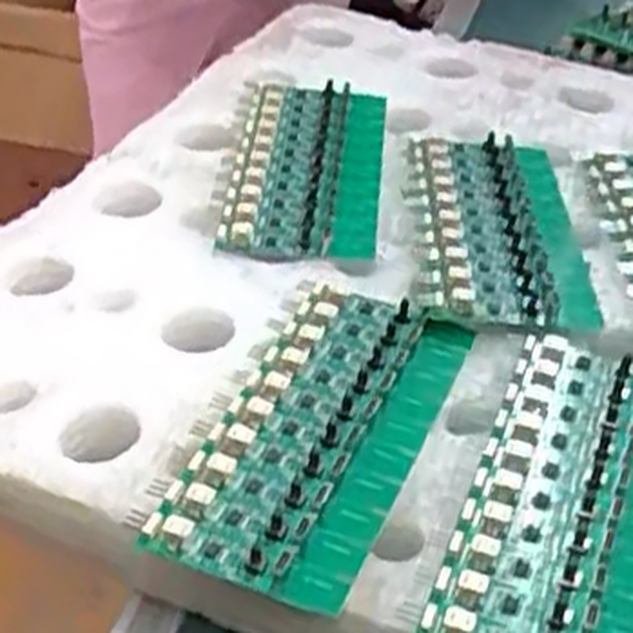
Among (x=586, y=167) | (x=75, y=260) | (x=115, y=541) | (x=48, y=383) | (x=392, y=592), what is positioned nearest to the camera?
(x=392, y=592)

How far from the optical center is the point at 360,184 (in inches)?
19.53

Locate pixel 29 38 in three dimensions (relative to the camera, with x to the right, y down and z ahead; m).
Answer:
(-0.389, -0.376, 1.610)

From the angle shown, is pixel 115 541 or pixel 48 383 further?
pixel 48 383

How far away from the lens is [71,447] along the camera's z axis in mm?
378

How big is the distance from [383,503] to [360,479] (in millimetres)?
11

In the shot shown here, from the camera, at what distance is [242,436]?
0.367 meters

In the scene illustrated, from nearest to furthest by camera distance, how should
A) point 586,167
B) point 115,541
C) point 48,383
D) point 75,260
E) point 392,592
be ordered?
point 392,592
point 115,541
point 48,383
point 75,260
point 586,167

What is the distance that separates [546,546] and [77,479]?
0.470 ft

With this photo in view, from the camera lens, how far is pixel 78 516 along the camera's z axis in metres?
0.357

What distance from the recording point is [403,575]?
1.074ft

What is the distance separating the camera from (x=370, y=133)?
539mm

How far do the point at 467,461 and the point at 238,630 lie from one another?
8.7cm

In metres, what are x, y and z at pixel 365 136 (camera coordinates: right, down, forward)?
(0.022, -0.082, 0.538)

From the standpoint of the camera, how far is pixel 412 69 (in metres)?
0.604

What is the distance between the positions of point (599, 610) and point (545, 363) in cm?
10.2

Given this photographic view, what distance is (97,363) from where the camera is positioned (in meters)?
0.407

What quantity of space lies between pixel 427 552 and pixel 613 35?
0.428 meters

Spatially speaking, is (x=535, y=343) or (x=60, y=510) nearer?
(x=60, y=510)

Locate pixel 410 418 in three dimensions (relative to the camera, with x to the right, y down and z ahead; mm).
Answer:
(31, 33, 381)

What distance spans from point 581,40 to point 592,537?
417 millimetres

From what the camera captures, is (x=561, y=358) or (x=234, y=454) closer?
(x=234, y=454)

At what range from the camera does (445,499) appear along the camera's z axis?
0.351 m
